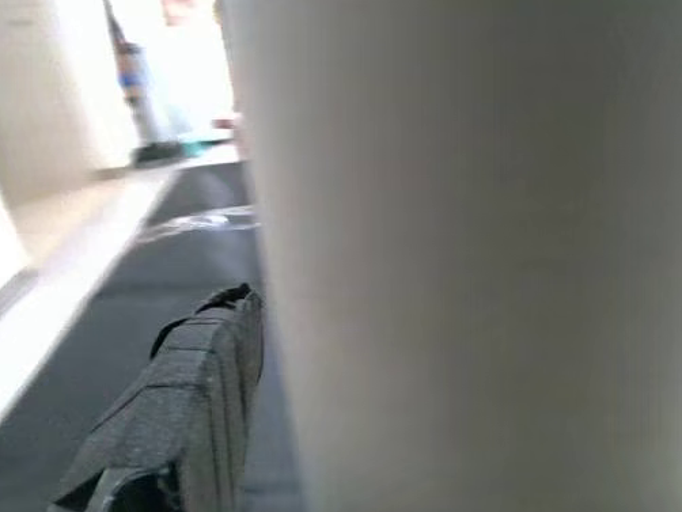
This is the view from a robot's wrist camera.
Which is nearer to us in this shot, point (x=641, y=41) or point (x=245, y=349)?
point (x=641, y=41)

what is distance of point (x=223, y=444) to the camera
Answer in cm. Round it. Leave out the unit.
7

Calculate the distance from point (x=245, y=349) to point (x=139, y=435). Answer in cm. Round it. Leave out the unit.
3

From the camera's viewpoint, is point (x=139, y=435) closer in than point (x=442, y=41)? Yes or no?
no

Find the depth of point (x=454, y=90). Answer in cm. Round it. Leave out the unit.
4

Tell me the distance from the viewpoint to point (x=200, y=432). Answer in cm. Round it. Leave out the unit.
6

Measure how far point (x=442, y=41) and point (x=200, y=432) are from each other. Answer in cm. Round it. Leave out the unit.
5

